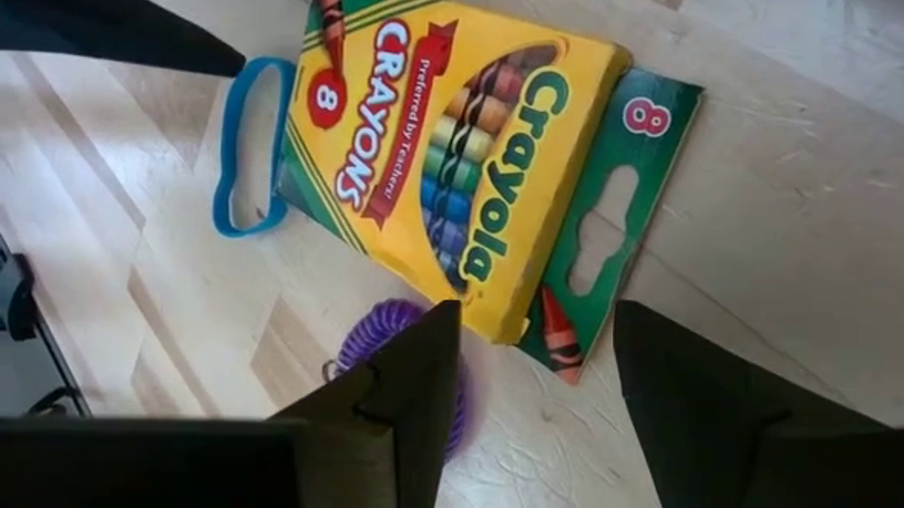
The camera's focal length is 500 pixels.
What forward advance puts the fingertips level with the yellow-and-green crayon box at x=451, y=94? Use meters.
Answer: ~0.028 m.
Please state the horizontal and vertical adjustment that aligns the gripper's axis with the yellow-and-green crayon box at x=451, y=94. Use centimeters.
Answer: Left: 2.0 cm, up: 4.5 cm.
